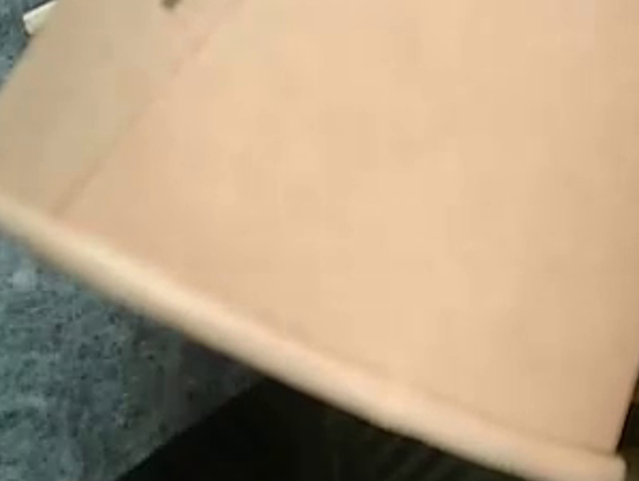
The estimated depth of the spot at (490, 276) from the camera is 74 mm.
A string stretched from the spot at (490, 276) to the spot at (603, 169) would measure 14 mm.
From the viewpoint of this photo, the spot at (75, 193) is 73 mm away.
